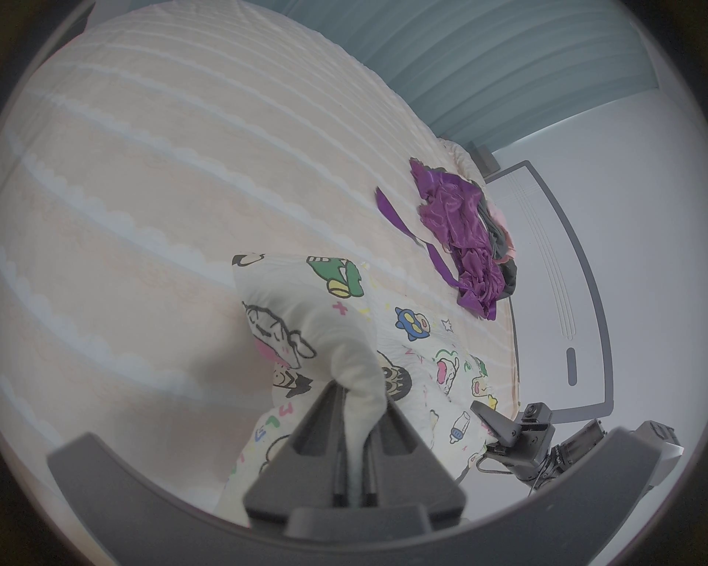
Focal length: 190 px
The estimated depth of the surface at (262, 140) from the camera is 16.1 cm.
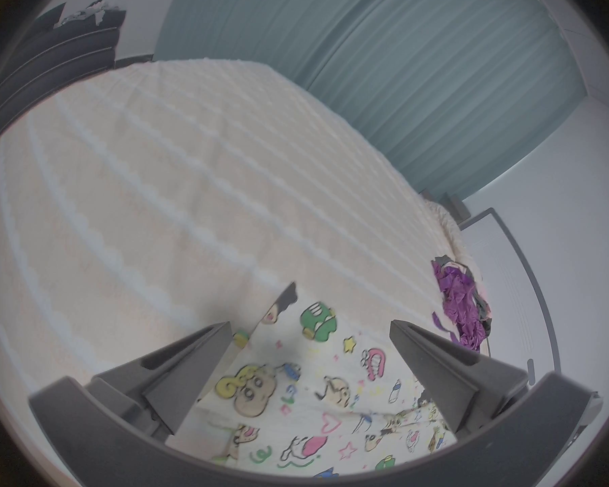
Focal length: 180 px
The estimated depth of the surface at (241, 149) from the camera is 26.9 cm.
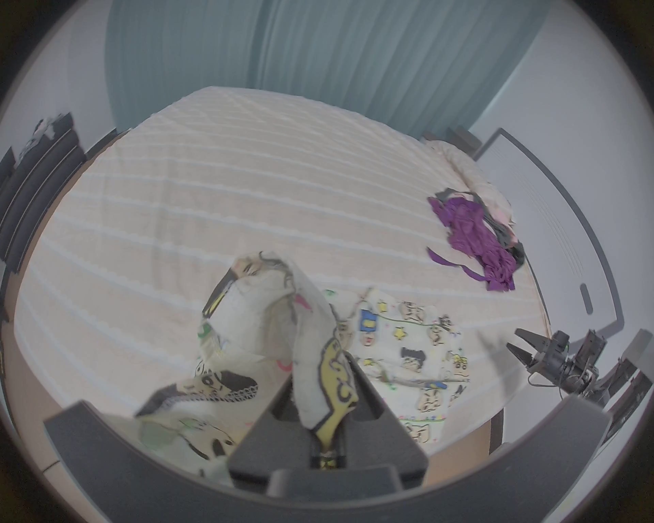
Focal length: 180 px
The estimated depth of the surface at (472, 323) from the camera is 33.3 cm.
